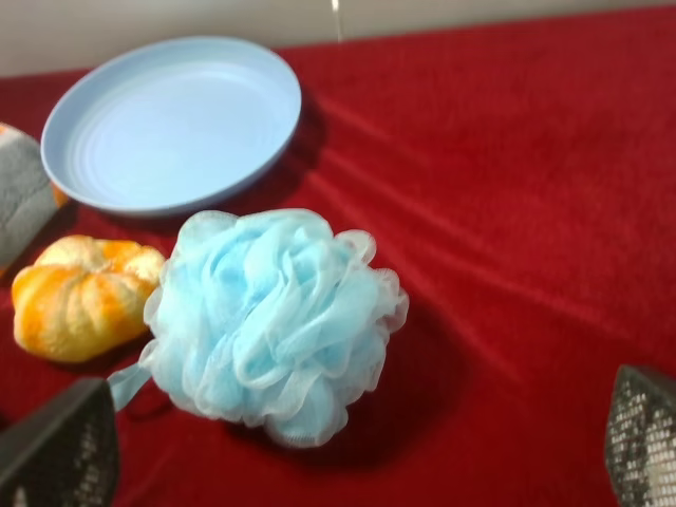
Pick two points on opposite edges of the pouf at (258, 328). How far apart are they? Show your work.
Physical size ≈ 13.7 cm
Opposite edges: (160, 285), (377, 381)
Apparent size = √((377 - 160)² + (381 - 285)²) = 237 px
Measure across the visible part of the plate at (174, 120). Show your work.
Physical size ≈ 21.9 cm
Opposite edges: (43, 159), (300, 95)
Apparent size = √((300 - 43)² + (159 - 95)²) = 265 px
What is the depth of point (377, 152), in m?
0.541
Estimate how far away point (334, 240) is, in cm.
37.9
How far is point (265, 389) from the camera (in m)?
0.336
